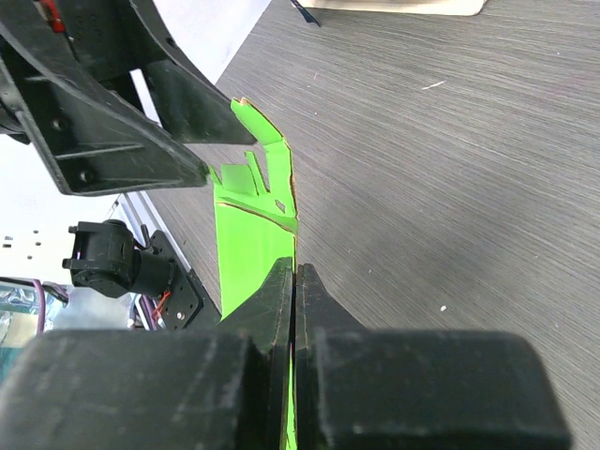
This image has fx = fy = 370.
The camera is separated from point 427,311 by 324 mm.
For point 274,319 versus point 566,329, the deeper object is point 566,329.
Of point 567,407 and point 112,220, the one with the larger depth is point 112,220.
